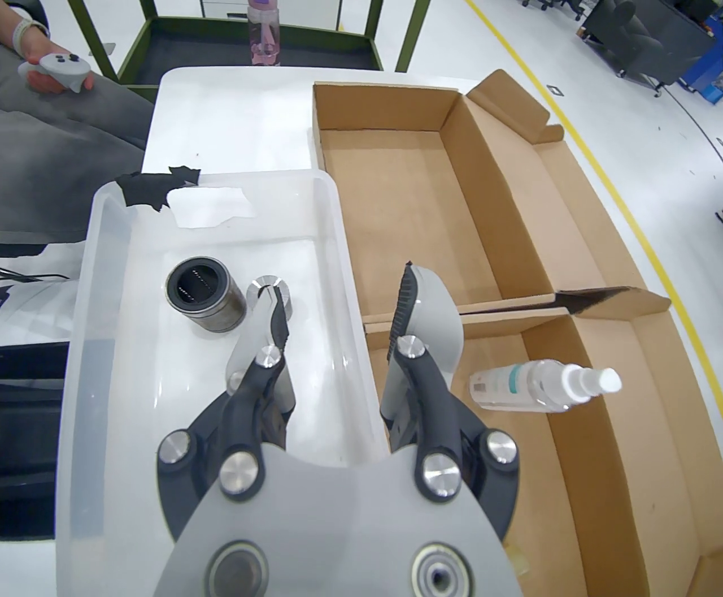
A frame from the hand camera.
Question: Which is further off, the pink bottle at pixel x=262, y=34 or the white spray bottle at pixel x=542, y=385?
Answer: The pink bottle

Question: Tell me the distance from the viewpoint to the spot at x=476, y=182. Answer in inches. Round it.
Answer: 14 in

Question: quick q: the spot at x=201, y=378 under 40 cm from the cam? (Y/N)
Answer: Y

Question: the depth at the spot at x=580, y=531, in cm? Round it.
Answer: 24 cm

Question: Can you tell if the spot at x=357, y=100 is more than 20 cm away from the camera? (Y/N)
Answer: Y

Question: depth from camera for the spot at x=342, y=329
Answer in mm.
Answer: 244 mm

